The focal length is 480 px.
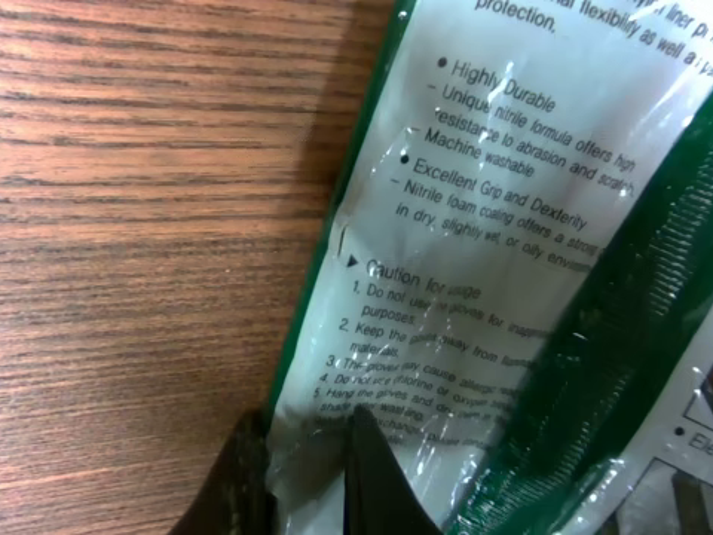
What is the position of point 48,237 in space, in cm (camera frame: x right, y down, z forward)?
(-4.9, -0.5, 7.2)

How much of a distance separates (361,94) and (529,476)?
0.087m

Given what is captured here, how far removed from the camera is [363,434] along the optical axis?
81 millimetres

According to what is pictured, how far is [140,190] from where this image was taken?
0.246 feet

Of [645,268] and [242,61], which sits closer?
[242,61]

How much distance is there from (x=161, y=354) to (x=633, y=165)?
9.0 cm

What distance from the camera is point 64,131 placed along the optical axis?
6.9 cm

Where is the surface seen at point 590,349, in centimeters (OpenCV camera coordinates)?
(4.7, 1.7, 10.0)

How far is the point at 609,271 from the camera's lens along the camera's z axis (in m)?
0.096

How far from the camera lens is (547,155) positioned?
8.2cm

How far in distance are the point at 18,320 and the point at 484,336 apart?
0.082 metres

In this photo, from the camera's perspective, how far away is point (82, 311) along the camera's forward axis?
78mm

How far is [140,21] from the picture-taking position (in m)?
0.068

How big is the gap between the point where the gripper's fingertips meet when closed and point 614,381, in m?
0.062

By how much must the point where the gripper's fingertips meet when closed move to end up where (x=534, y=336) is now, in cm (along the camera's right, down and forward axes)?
(4.3, -2.1, 0.2)

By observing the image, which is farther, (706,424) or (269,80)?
(706,424)

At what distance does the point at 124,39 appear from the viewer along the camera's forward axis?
6.8cm

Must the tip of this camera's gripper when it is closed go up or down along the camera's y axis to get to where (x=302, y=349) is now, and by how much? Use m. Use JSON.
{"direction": "up", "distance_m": 0.019}

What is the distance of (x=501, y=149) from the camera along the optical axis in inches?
3.16

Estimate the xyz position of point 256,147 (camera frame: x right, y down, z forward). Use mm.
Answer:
(-17, -20, 79)

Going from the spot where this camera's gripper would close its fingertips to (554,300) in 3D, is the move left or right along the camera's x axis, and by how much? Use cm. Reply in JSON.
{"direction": "right", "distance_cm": 4.6}

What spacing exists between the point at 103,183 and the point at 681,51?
95mm

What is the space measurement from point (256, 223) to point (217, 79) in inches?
0.95

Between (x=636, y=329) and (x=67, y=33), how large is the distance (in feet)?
0.367
